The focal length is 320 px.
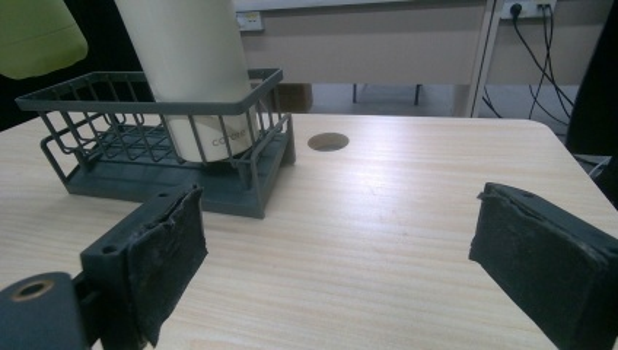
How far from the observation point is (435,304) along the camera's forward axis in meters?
0.19

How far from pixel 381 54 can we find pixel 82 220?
1398mm

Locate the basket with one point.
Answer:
[153,156]

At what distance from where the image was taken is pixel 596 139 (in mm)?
1109

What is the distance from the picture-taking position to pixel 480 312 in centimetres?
18.6

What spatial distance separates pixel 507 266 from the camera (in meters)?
0.08

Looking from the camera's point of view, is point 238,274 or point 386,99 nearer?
point 238,274

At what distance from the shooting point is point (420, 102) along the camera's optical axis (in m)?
2.12

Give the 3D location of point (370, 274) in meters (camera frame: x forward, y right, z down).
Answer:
(0.215, 0.043, 0.068)

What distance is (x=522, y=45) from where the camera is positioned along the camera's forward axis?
1271 millimetres

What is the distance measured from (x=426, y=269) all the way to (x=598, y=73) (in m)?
1.24

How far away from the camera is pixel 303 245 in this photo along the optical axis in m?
0.24

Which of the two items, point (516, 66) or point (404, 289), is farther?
point (516, 66)

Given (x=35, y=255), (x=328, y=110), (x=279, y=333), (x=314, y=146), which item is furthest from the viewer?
(x=328, y=110)

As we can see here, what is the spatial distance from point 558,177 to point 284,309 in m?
0.28

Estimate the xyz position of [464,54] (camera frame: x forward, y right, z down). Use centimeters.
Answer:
(135.3, 66.9, -51.6)

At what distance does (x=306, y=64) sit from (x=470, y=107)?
2.631 feet

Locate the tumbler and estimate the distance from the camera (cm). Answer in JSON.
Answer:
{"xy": [194, 80], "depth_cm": 23.3}

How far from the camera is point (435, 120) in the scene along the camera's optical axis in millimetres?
419
